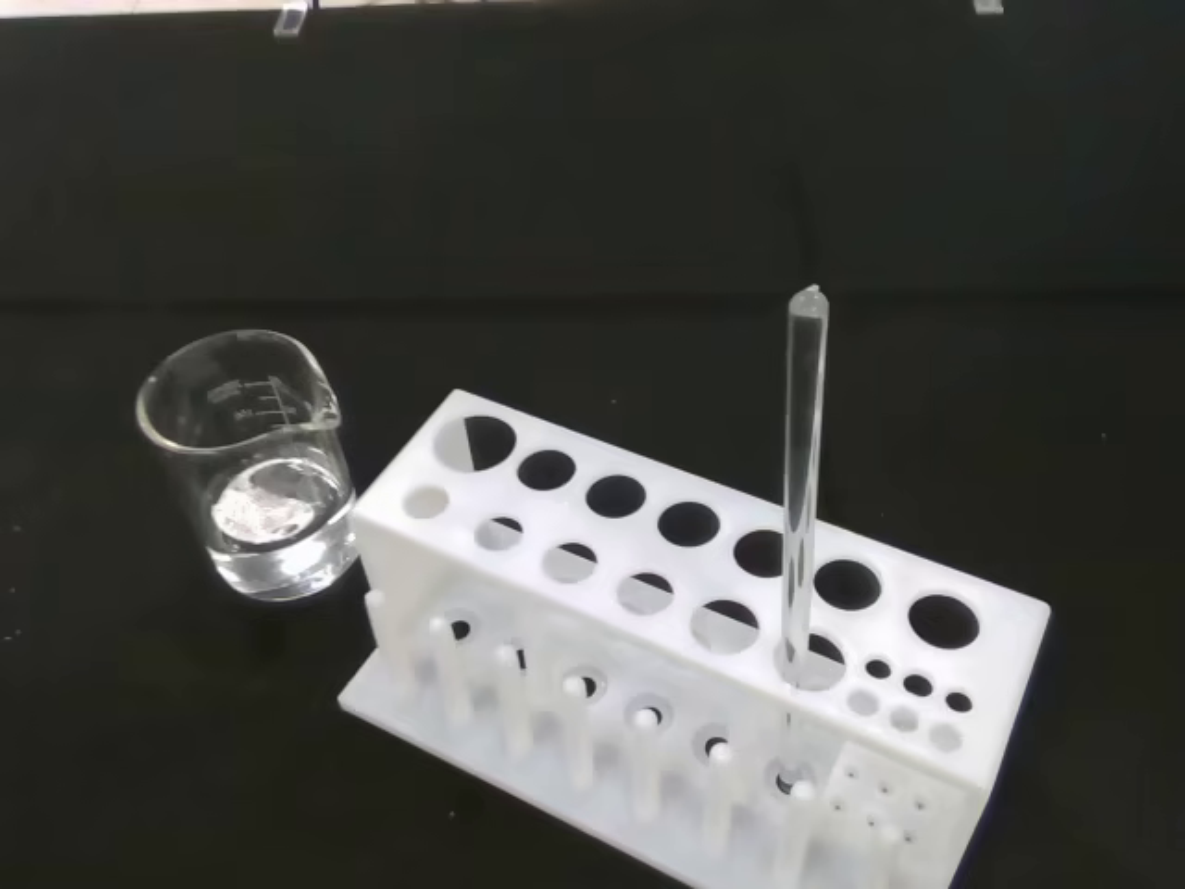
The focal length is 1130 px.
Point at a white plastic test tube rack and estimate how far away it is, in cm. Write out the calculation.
Position in the image: (548, 563)
Opposite edges: (364, 560), (992, 789)
Apparent size = √((992 - 364)² + (789 - 560)²) = 668 px
Physical size ≈ 22.4 cm
Distance = focal length × physical size / apparent size = 1130 × 22.4 / 668 = 37.9 cm
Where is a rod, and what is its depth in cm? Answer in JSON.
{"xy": [808, 306], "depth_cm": 22.0}
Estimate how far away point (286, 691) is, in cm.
45.0
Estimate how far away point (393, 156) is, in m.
0.707
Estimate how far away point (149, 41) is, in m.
0.819
